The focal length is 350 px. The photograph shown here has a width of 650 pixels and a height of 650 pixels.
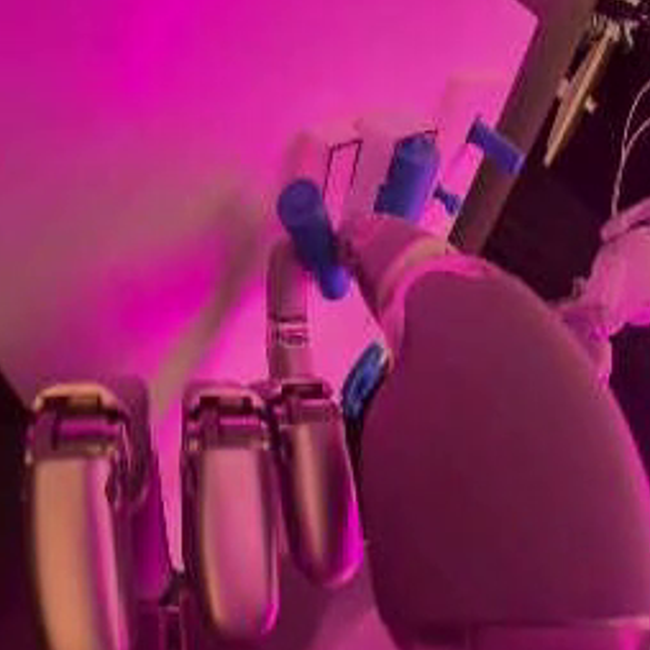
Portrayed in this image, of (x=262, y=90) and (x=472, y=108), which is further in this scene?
(x=472, y=108)

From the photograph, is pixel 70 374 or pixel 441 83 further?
pixel 441 83

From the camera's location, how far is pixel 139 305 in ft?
0.333

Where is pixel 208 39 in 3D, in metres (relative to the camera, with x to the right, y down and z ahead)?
(-0.031, -0.058, 0.074)

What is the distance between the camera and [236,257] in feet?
0.419

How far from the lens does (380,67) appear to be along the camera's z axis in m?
0.129

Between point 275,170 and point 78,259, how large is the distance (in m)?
0.069

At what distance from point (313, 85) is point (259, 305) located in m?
0.080

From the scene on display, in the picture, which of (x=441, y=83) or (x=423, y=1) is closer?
(x=423, y=1)

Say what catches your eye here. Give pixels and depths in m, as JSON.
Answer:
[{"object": "board", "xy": [136, 118], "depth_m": 0.072}]

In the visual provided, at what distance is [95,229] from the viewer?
0.254 feet

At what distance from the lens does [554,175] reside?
5.744 feet

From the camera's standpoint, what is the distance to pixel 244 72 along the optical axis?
0.088 meters

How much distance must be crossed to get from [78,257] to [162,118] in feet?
0.117

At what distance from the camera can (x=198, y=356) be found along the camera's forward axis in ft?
0.457

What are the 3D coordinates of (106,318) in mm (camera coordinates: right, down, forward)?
(-66, -2, 93)

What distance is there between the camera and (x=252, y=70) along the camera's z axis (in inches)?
3.51

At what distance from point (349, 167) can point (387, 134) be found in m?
0.020
